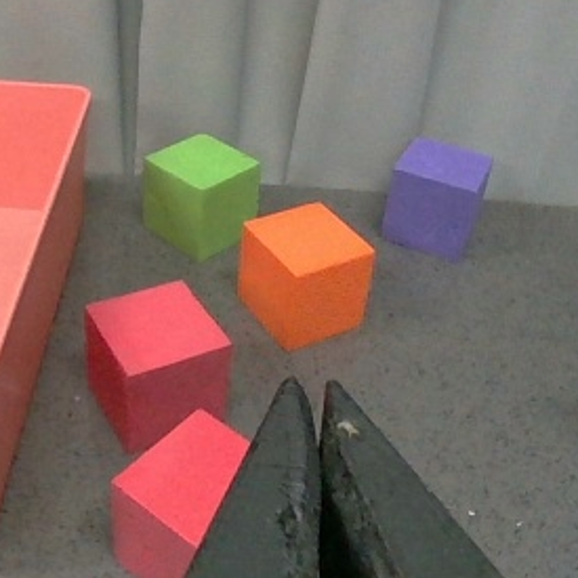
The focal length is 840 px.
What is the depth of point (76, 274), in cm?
58.0
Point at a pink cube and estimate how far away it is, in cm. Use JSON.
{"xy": [169, 492], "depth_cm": 35.6}
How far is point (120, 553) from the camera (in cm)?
38.5
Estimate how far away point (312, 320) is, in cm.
51.9
